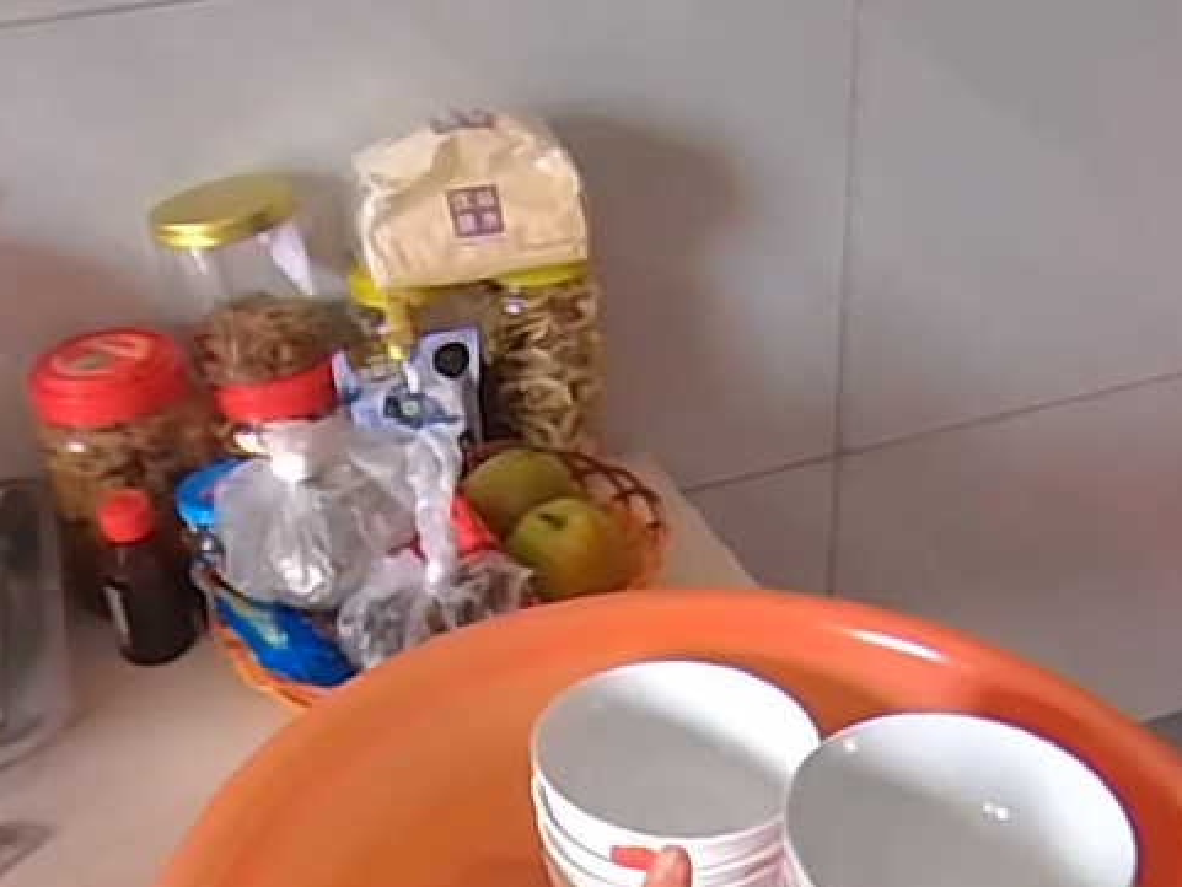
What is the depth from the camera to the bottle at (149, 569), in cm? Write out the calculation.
Edge pixels: (120, 489), (164, 663)
True size across the view ~ 10.4 cm
Size in pixels = sqrt((164 - 120)**2 + (663 - 489)**2) = 179 px
Focal length ~ 1380 px
Depth = focal length * true size / size in pixels = 1380 * 10.4 / 179 = 80.2 cm
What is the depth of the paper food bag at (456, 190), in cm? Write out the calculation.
Edge pixels: (355, 210), (586, 210)
True size across the view ~ 13.8 cm
Size in pixels = 586 - 355 = 231 px
Depth = focal length * true size / size in pixels = 1380 * 13.8 / 231 = 82.4 cm
